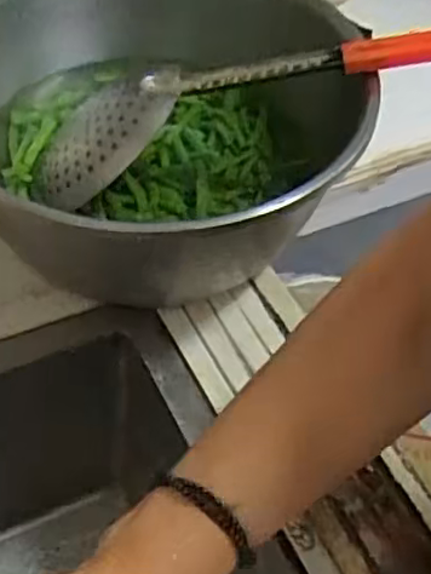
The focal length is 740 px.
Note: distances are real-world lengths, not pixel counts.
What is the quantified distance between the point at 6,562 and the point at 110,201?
31.9 centimetres

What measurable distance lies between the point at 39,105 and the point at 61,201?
0.116 meters

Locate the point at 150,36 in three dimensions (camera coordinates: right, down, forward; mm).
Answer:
(-58, -216, 651)

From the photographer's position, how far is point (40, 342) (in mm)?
489

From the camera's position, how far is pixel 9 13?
0.535 m

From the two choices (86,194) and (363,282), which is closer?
(363,282)

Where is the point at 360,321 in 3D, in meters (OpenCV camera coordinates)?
(0.063, 0.016, 0.333)

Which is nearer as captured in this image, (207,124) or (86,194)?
(86,194)

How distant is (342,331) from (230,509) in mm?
93

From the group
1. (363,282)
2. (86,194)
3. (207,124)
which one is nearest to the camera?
(363,282)

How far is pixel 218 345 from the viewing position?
1.633ft

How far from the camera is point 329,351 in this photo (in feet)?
1.083

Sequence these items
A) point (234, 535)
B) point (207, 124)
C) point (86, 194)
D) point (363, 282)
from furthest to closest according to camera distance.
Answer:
point (207, 124) → point (86, 194) → point (363, 282) → point (234, 535)

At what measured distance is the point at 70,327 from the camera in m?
0.501

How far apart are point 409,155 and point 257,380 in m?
0.356

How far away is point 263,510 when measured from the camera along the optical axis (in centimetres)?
31.4

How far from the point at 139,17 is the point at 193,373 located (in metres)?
0.313

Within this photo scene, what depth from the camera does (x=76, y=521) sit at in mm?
622

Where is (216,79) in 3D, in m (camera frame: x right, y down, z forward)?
(-0.001, -0.139, 0.508)

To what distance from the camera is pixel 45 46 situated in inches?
22.94

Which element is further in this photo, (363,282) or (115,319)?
(115,319)

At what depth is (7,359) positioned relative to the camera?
47.8cm

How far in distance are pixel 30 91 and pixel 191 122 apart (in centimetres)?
12.8
